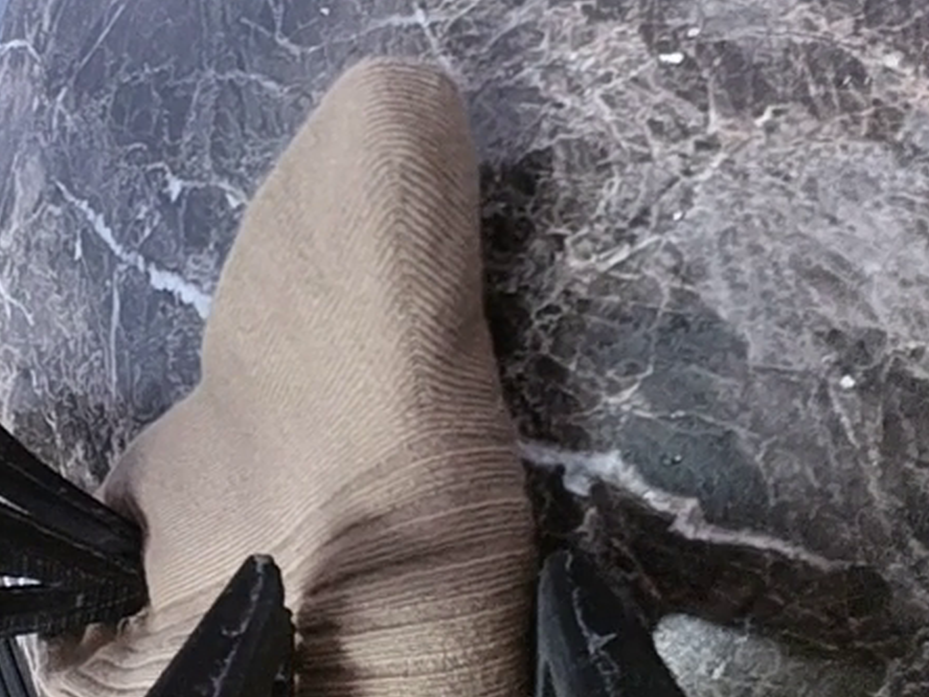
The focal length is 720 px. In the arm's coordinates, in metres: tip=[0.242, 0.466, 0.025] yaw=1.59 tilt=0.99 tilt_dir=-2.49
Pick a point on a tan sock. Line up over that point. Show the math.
Tan sock: at (337, 446)
Spot straight below the gripper: (412, 637)
Error right in the picture ≈ -0.010 m
Error up in the picture ≈ 0.028 m
Picture right, in the arm's axes = (cos(yaw), sin(yaw)) = (cos(1.59), sin(1.59)) = (-0.019, 1.000)
Picture up, in the arm's axes = (-sin(yaw), cos(yaw)) = (-1.000, -0.019)
Move = error right * picture right + error up * picture up = -0.010 * (-0.019, 1.000) + 0.028 * (-1.000, -0.019) = (-0.028, -0.011) m
New position = tip + move = (0.242, 0.466) + (-0.028, -0.011) = (0.214, 0.455) m
Length of the move = sqrt((-0.028)^2 + (-0.011)^2) = 0.030 m
Lined up before the move (within 0.02 m)? 0.030 >= 0.02, so no
